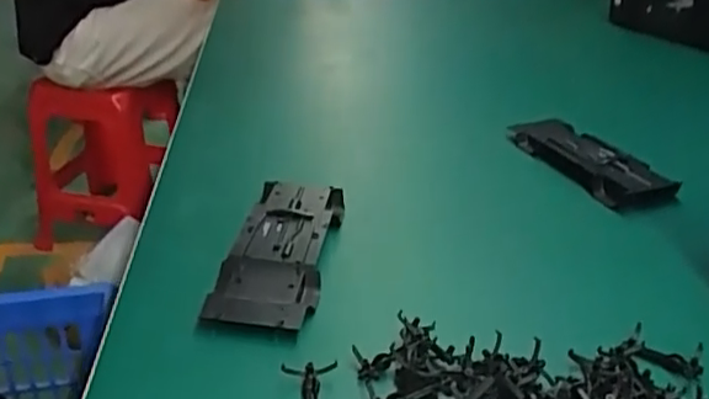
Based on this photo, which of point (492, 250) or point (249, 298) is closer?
point (249, 298)

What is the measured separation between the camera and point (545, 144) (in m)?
0.781

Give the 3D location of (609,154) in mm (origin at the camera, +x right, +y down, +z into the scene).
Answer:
(266, -47, 731)

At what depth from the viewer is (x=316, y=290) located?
20.72 inches

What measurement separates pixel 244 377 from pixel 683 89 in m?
1.227

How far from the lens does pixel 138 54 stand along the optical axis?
1690 millimetres

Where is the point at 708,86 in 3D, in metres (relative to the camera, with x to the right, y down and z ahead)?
(0.670, -0.213, 1.329)

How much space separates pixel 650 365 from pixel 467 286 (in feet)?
3.814

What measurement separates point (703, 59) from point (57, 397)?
1276mm

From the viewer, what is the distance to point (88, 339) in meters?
1.112

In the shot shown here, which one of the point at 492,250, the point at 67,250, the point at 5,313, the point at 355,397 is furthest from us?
the point at 67,250

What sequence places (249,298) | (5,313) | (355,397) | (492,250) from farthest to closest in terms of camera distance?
(492,250)
(5,313)
(249,298)
(355,397)

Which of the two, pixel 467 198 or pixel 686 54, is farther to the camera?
pixel 467 198

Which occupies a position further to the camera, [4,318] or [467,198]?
[467,198]

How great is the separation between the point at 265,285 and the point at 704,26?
1.029 m

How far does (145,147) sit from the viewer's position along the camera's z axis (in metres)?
2.086

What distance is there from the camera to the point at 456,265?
5.365ft

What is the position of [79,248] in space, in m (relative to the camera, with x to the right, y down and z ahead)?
(-0.796, 0.141, 2.031)

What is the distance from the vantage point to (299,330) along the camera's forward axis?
47.7 cm

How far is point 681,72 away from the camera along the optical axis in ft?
4.365

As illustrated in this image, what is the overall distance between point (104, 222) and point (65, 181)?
241 millimetres

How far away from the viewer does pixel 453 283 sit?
1646 millimetres

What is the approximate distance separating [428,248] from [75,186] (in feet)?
3.667
